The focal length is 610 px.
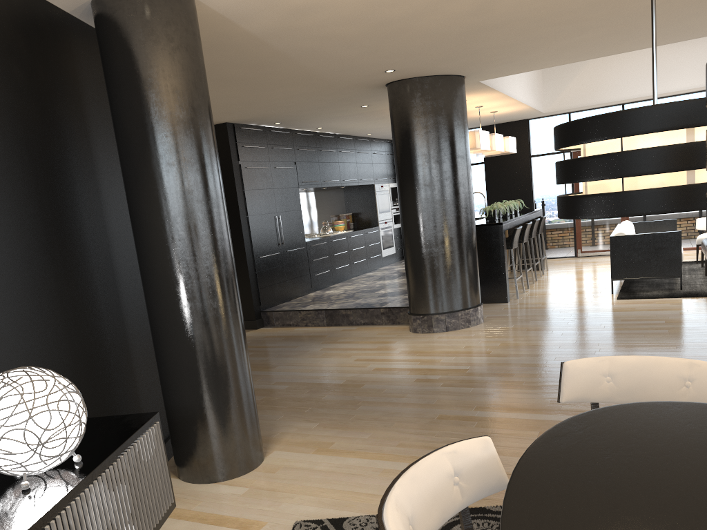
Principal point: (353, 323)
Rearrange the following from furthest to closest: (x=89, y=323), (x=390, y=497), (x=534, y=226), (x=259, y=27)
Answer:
(x=534, y=226)
(x=259, y=27)
(x=89, y=323)
(x=390, y=497)

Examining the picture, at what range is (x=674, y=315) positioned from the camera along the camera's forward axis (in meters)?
6.41

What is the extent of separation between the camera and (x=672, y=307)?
6.77 m

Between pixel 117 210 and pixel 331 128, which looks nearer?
pixel 117 210

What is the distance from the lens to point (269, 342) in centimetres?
739

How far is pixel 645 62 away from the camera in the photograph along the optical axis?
33.6 feet

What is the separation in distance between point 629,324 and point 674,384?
4244mm

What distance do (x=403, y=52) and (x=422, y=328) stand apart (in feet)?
9.66

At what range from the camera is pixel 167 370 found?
11.6 ft

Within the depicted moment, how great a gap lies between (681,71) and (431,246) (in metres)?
6.56

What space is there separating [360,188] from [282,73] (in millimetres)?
6612

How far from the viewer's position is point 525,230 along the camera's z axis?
8.90 meters

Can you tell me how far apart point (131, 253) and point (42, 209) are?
3.08 ft

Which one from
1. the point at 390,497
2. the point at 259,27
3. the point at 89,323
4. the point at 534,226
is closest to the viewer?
the point at 390,497

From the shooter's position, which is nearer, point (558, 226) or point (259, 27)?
point (259, 27)

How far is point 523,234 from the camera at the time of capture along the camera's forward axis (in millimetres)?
8921

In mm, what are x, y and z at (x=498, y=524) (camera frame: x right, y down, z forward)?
(668, 926, 2799)

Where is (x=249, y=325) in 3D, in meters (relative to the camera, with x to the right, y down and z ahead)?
(-1.43, 0.03, 8.36)

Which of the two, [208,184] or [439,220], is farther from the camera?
[439,220]

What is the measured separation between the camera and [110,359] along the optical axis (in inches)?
135

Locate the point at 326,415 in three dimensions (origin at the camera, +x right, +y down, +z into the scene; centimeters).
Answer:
(-20, 69, 457)

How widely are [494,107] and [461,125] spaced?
326cm

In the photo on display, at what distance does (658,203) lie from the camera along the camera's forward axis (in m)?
1.49
